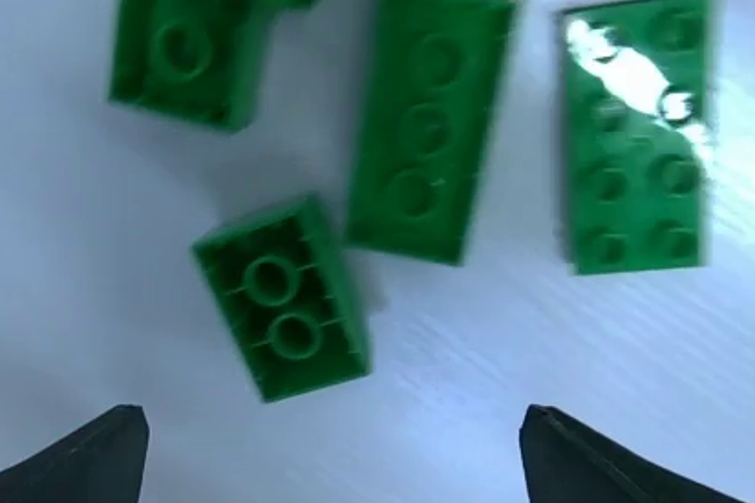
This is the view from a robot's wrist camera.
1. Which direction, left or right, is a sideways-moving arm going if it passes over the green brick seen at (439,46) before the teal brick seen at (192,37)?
Left
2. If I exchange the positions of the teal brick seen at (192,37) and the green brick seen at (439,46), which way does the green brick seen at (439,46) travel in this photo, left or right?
Left
